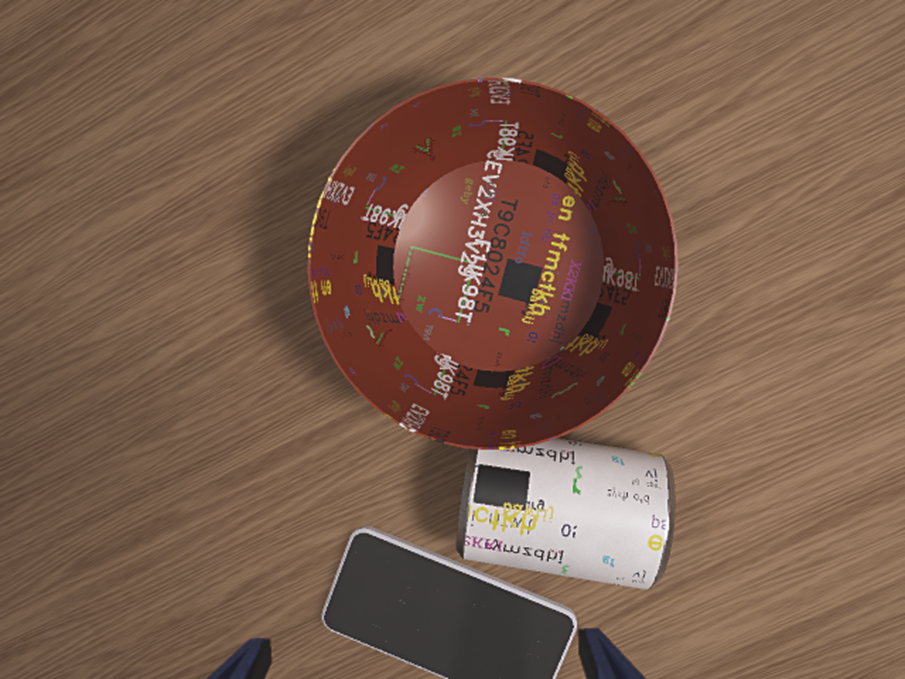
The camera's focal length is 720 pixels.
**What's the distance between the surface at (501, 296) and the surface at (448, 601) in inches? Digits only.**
7.6

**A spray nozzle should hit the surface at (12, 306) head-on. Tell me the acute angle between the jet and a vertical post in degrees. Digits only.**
0

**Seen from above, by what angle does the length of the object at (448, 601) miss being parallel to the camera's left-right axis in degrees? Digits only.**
21

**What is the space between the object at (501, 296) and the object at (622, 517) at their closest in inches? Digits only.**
0.4

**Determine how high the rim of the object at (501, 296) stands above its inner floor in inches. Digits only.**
3.8

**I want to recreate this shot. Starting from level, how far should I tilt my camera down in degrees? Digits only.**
81

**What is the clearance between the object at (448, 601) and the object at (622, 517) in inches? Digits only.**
1.1

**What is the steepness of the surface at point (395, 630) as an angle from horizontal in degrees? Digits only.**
0

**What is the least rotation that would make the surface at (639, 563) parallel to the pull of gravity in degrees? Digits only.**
71

